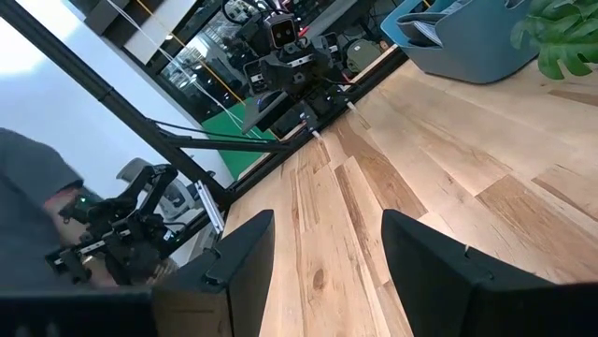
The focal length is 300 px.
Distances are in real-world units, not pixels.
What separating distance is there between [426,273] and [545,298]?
0.108 feet

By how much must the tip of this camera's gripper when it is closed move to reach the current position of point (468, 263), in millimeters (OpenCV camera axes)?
(25, 2, -43)

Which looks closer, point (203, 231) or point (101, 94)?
point (101, 94)

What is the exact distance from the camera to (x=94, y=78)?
678 millimetres

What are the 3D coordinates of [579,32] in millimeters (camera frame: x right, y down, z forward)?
(223, -111, 244)

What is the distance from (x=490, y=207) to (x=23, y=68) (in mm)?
3784

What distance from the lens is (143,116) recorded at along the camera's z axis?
72.4 centimetres

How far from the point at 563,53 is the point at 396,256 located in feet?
0.907

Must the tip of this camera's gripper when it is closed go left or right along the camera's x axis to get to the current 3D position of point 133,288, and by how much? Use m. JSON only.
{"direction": "left", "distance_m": 0.031}

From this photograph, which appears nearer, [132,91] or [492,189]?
[492,189]

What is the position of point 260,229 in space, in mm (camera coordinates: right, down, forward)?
(-13, 17, 86)

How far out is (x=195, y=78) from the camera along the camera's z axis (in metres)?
3.537

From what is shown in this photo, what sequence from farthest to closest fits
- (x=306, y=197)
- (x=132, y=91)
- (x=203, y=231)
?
(x=132, y=91), (x=203, y=231), (x=306, y=197)

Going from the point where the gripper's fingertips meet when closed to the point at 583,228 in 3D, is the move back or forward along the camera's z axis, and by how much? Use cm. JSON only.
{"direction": "forward", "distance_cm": 10.7}

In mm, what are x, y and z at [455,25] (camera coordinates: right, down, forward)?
(181, -172, 361)

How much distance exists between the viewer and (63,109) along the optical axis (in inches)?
111.65

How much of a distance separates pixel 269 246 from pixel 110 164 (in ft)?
11.292

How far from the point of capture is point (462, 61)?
1.328 ft

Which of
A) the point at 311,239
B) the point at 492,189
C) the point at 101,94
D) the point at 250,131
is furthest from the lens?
the point at 250,131

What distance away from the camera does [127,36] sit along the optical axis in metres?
3.395

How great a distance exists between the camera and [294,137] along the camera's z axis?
811 mm

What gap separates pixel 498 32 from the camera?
1.176 feet

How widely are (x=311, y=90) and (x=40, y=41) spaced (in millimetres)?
585

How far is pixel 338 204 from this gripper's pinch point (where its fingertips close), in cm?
36.0

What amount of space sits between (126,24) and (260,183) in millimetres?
3547

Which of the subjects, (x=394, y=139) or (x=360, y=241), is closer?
(x=360, y=241)

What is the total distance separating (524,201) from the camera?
0.261 m
